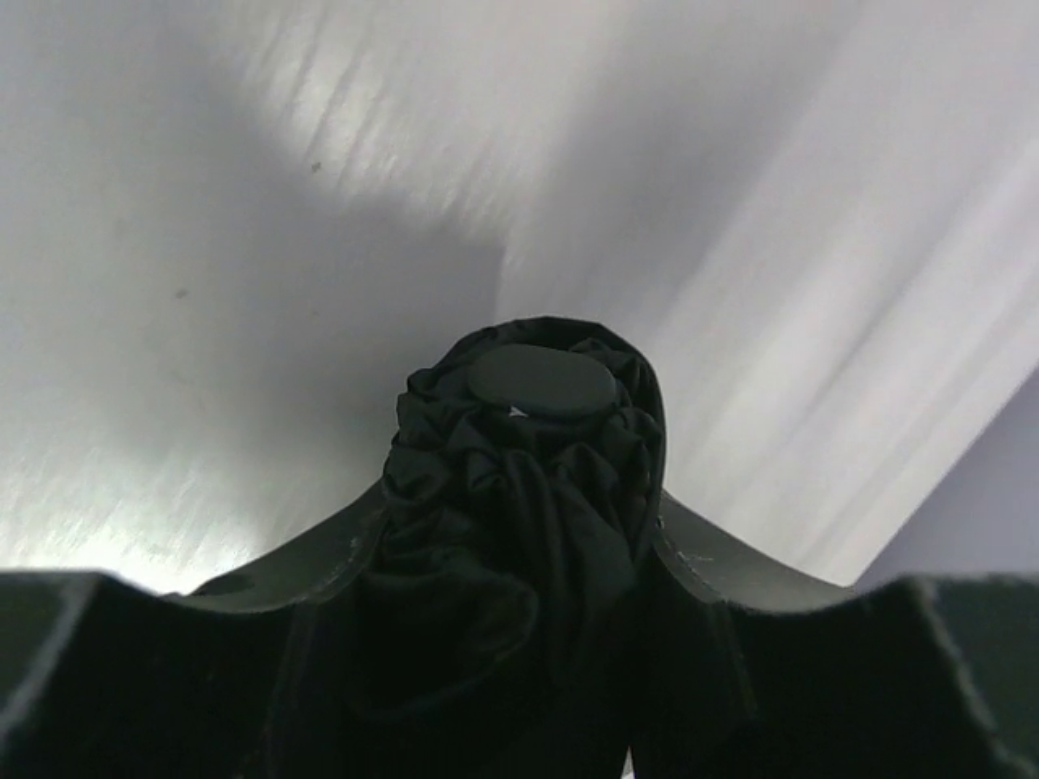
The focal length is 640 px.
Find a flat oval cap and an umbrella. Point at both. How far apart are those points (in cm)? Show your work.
Flat oval cap: at (543, 382), depth ~ 10.2 cm
Umbrella: at (528, 479), depth ~ 8.7 cm
Gap across the image ~ 1.4 cm
Depth gap = 10.2 - 8.7 = 1.5 cm
Distance = sqrt(gap across the image**2 + depth gap**2) = sqrt(1.4**2 + 1.5**2) = 2.1 cm
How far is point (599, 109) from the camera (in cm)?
12.1
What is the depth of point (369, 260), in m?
0.112
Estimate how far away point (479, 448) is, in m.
0.093
